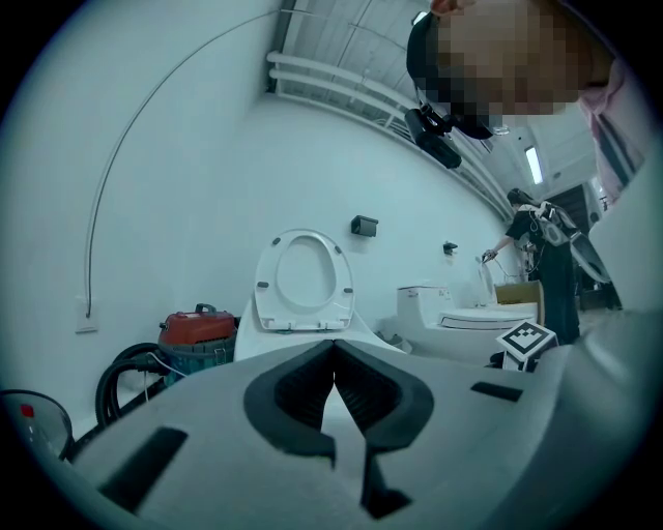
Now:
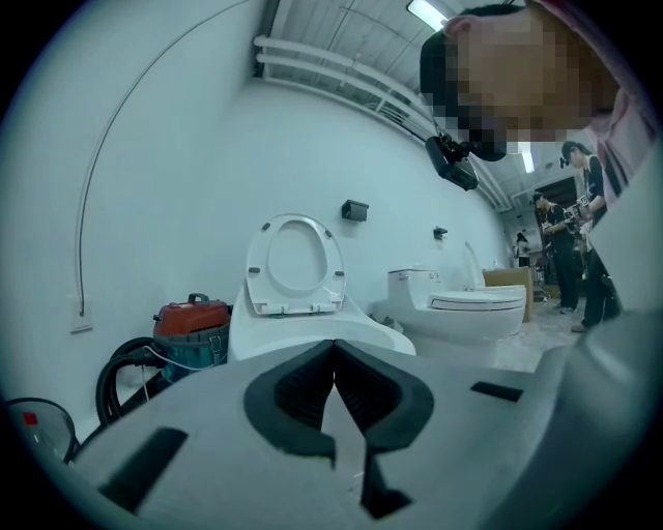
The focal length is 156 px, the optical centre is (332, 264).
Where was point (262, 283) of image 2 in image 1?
[270, 298]
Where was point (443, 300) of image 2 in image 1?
[454, 319]
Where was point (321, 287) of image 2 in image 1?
[329, 303]
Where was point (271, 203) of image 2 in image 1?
[282, 217]
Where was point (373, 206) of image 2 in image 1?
[382, 222]
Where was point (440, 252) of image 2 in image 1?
[450, 267]
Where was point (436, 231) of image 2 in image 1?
[446, 246]
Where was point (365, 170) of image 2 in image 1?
[374, 186]
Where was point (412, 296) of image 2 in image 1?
[422, 314]
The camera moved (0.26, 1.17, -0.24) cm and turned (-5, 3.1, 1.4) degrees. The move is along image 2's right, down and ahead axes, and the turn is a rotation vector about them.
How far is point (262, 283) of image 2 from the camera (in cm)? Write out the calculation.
Match in image 1: (270, 298)
Lens distortion: small
With the camera's turn undone = (270, 298) rotated by (5, -3.1, -1.4) degrees = (262, 286)
Shift in y = 286 - 283 = 3 px, too small to triangulate
Estimated depth ≈ 49.4 cm
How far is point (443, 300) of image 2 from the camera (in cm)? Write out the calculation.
Match in image 1: (454, 319)
Lens distortion: too large to triangulate
Estimated depth ≈ 63.7 cm
